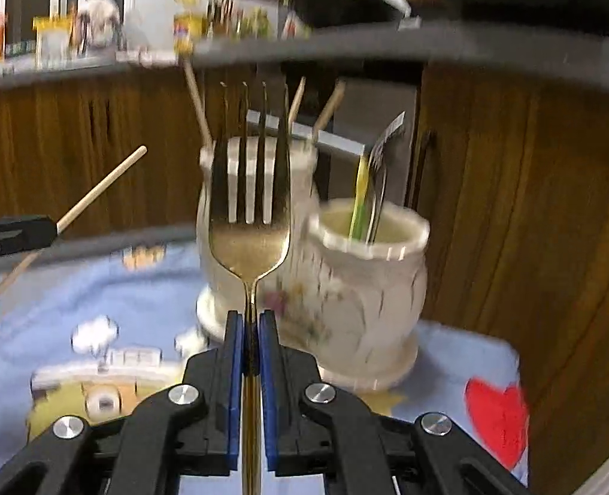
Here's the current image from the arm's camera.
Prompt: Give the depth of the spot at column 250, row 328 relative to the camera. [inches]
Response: 4.7 inches

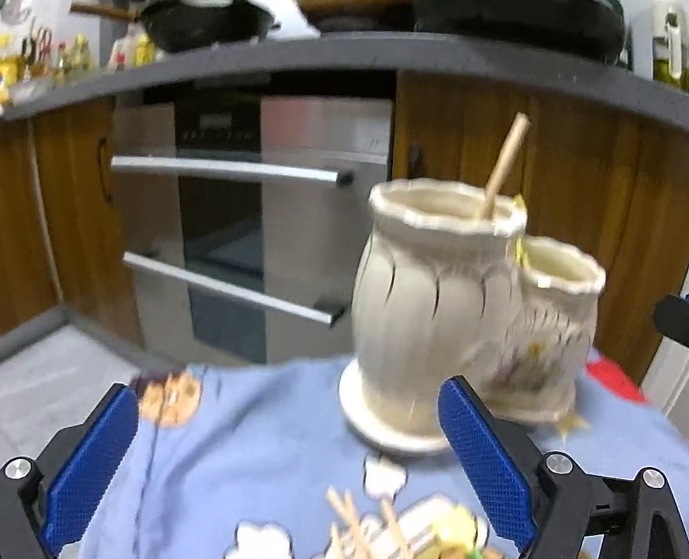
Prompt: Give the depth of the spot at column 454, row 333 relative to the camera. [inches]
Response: 7.1 inches

